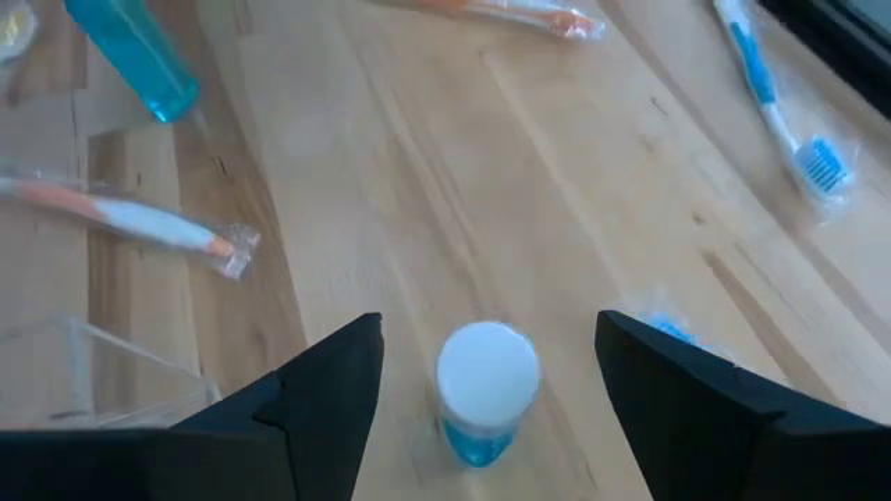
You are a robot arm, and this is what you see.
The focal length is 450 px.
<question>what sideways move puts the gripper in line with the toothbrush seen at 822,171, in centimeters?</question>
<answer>16.1 cm to the right</answer>
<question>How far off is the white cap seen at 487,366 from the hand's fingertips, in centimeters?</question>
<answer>1.6 cm</answer>
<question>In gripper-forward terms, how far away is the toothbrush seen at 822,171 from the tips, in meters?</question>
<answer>0.112 m</answer>
